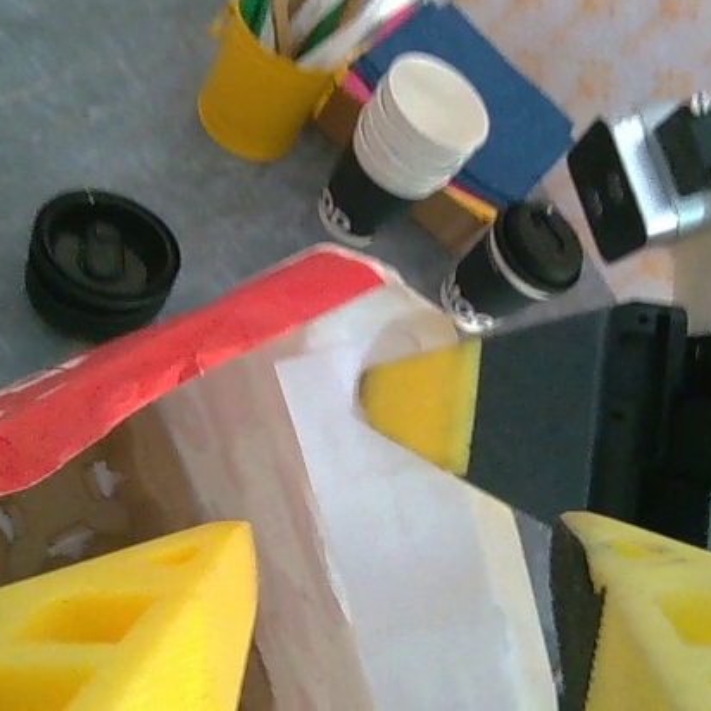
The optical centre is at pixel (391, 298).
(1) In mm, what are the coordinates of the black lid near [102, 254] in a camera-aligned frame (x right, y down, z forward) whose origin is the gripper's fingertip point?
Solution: -187, -63, 341
